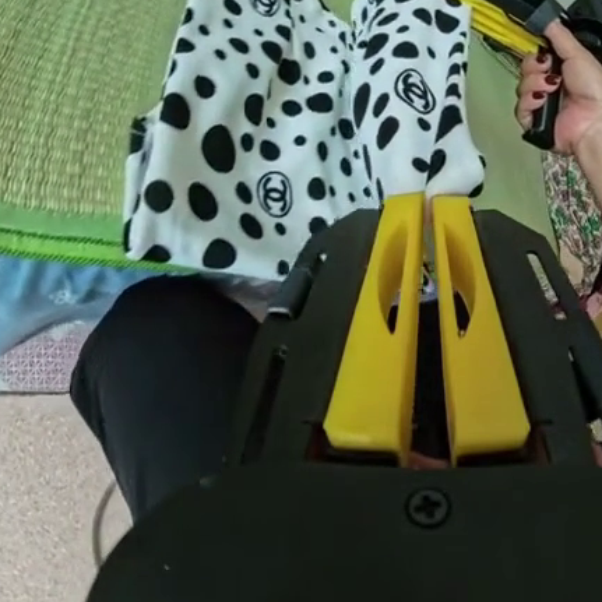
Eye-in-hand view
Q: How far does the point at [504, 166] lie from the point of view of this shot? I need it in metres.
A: 0.849 m
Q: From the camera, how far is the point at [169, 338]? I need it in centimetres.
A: 34.0 cm
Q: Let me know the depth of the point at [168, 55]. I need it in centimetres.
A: 33.4 cm
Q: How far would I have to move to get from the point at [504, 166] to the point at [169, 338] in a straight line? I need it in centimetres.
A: 88.1 cm
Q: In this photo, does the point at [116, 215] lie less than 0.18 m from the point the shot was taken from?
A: Nope
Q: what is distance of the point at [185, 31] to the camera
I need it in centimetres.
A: 32.0 cm
